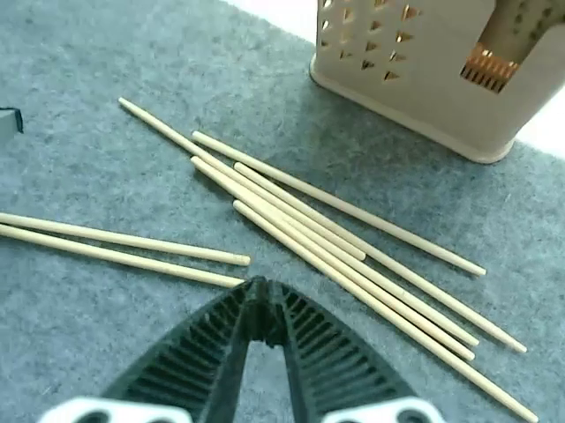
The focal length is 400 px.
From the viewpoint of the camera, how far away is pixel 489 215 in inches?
9.43

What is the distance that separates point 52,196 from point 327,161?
171 mm

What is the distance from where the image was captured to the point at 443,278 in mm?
225

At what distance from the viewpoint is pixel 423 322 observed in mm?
213

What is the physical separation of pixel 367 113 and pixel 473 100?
0.228ft

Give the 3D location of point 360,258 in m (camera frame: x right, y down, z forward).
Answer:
(0.039, 0.027, 0.226)

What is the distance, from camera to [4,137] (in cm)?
19.8

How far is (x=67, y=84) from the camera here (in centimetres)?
27.6

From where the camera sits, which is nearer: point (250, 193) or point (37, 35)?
point (250, 193)

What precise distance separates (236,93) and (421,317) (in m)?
0.185

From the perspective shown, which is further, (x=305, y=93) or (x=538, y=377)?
(x=305, y=93)

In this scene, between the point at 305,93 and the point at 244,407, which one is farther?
the point at 305,93

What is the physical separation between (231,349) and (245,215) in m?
0.143

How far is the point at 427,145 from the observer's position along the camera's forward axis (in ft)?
0.846

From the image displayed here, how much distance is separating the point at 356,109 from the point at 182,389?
0.225 m

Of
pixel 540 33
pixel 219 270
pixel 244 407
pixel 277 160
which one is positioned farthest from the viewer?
pixel 277 160

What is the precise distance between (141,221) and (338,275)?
0.120 meters

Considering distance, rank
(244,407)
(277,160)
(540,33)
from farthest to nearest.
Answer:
(277,160) → (244,407) → (540,33)

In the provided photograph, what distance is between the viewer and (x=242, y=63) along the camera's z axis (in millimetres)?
284

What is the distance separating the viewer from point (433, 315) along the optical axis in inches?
8.43

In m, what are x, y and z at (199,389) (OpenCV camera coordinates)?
(-0.019, 0.037, 0.082)

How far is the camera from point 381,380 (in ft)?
0.277

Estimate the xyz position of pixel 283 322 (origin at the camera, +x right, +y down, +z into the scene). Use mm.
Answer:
(-3, 31, 110)
